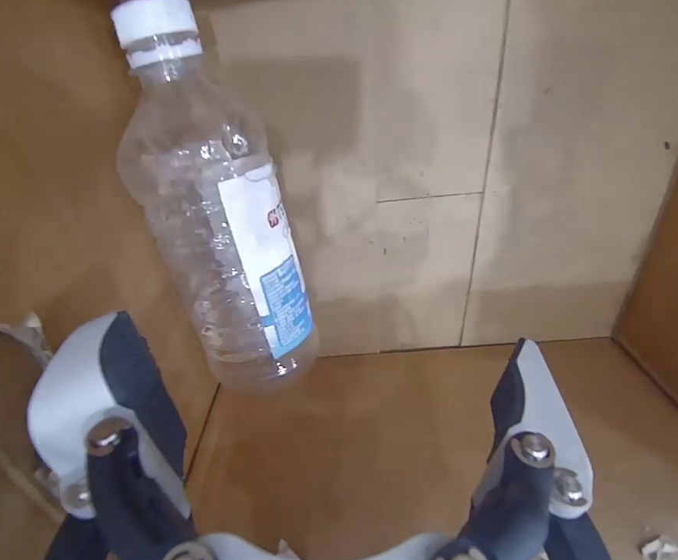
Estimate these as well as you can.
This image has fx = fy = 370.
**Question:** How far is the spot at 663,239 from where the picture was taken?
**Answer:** 23.5 cm

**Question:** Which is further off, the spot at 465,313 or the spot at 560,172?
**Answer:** The spot at 465,313

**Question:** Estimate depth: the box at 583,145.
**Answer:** 22.4 cm

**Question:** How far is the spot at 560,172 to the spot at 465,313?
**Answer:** 10.6 cm

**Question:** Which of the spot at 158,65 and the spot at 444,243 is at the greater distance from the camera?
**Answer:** The spot at 444,243

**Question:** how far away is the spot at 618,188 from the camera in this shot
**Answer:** 23.3 cm

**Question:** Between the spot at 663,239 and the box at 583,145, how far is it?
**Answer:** 8.4 cm

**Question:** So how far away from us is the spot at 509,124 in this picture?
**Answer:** 22.0 cm

